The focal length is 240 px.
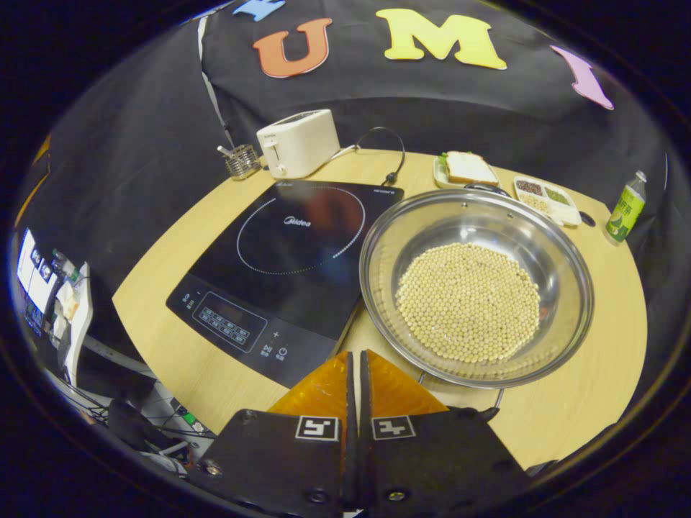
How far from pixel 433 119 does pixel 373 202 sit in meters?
0.484

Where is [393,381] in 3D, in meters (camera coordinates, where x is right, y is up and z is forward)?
(0.024, -0.071, 0.101)

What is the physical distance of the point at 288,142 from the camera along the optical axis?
45.0 centimetres

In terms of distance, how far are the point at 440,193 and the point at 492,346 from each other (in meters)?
0.239

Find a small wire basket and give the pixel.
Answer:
(241, 162)

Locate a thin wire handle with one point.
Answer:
[498, 399]

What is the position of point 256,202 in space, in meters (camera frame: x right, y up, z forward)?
(-0.165, 0.119, 0.395)

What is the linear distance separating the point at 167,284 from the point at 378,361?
0.437 meters

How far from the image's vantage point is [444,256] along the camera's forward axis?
295 mm

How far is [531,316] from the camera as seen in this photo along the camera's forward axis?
0.210m

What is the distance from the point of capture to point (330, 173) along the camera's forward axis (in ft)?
1.811

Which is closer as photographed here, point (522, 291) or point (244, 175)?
point (522, 291)

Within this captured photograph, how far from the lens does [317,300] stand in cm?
24.0

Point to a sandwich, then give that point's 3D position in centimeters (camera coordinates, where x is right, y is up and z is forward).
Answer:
(466, 169), at (26.1, 22.4, 42.0)

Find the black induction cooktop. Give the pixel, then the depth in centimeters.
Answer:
[294,252], 29.3 centimeters

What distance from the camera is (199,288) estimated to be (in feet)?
0.885

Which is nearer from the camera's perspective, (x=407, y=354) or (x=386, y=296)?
(x=407, y=354)

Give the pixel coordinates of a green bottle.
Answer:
[625,208]

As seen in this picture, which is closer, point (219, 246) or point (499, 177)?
point (219, 246)

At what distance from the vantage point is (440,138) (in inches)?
23.14

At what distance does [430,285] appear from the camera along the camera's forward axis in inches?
10.60

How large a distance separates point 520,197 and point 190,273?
2.054ft

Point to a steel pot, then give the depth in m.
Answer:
(424, 231), 0.306 m
